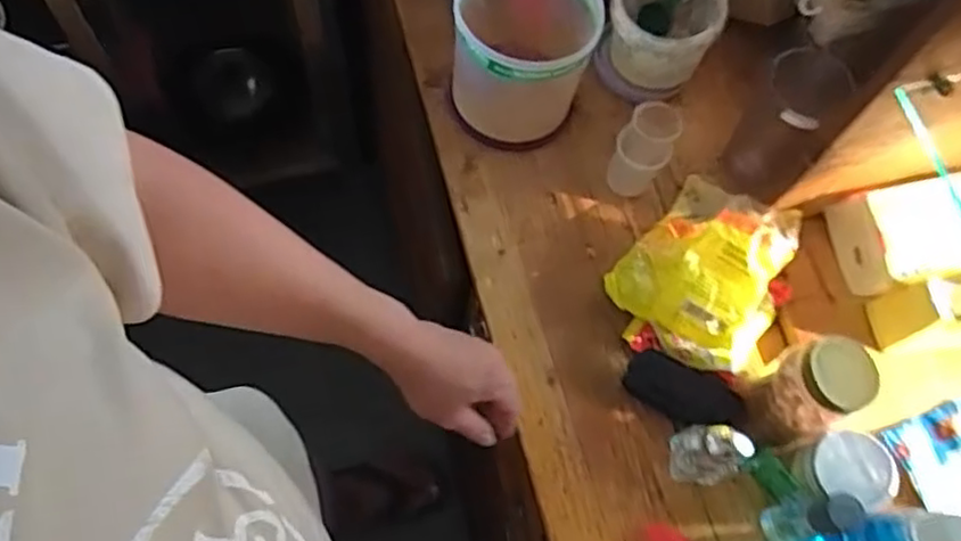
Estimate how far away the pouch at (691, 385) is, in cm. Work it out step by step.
Edges: (622, 373), (748, 422)
True size: about 12.9 cm
Apparent size = sqrt((748 - 622)^2 + (422 - 373)^2) = 135 px
Focal length: about 730 px
Depth = focal length * true size / apparent size = 730 * 12.9 / 135 = 69.8 cm
